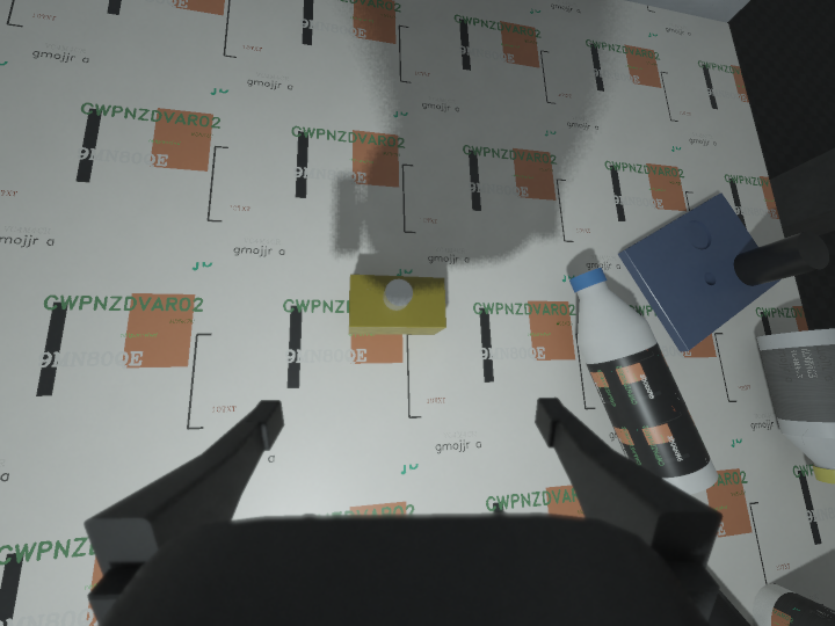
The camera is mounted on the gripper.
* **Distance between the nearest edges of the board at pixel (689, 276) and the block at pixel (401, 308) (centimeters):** 21.6
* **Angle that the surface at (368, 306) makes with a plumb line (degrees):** 90
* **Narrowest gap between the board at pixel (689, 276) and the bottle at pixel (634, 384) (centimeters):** 5.9
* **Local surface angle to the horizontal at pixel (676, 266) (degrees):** 0
